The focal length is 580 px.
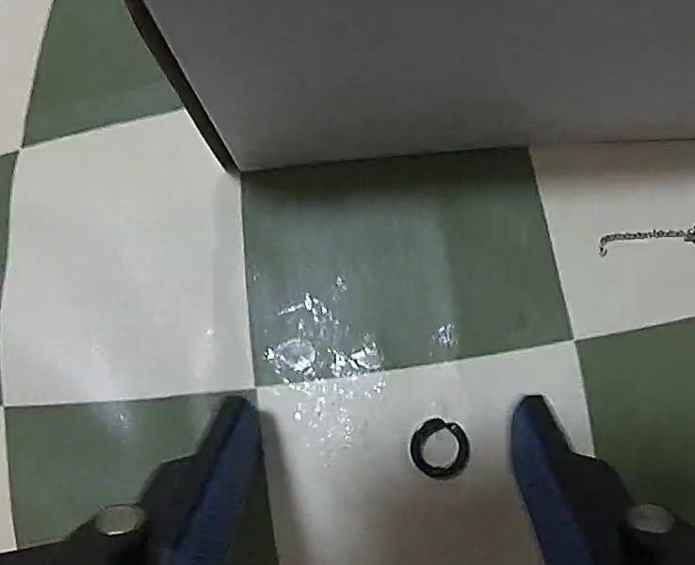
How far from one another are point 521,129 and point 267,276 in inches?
2.88

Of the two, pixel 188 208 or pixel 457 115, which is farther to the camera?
pixel 188 208

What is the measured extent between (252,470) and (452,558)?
50 millimetres

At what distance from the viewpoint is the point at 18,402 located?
14.0 centimetres

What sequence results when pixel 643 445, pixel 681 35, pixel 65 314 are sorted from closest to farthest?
pixel 681 35
pixel 643 445
pixel 65 314

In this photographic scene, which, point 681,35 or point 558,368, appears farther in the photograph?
point 558,368

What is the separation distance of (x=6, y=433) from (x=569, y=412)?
148 millimetres

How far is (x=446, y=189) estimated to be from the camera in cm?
14.4

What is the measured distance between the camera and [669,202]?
0.452ft

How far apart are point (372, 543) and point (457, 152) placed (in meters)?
0.10

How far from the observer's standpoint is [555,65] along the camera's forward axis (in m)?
0.11

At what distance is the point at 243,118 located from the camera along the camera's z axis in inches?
4.94

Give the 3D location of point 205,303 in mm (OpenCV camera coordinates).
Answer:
(-36, 5, 142)

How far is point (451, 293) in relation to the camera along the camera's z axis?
5.40 inches

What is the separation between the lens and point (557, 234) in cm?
13.9

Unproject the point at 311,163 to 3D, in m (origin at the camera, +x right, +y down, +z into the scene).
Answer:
(-0.010, -0.031, 0.149)

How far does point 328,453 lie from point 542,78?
0.318 feet

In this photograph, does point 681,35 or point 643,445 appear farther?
point 643,445

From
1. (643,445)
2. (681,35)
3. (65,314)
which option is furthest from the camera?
(65,314)

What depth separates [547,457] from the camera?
0.10 meters

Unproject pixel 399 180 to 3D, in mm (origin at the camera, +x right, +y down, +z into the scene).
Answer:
(13, -26, 146)

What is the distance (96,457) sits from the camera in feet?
0.44

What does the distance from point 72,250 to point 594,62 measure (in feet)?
0.47
